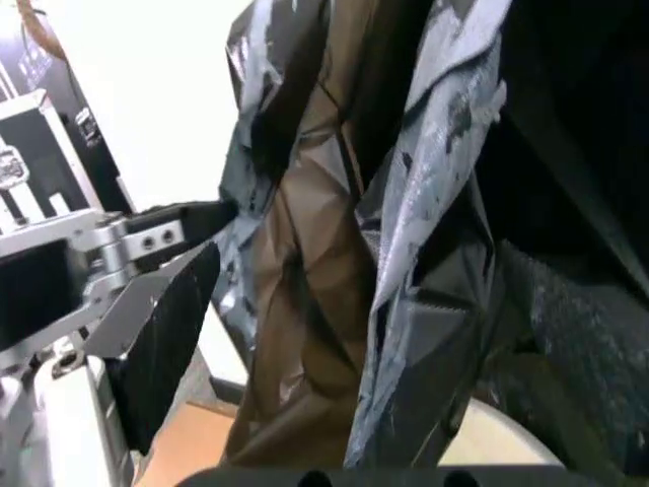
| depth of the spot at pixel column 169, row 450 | 29 inches |
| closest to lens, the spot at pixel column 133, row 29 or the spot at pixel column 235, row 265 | the spot at pixel column 235, row 265 |
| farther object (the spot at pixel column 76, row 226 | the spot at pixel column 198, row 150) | the spot at pixel column 198, row 150 |
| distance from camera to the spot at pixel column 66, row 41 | 25 inches |
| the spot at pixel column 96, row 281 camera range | 6 inches |
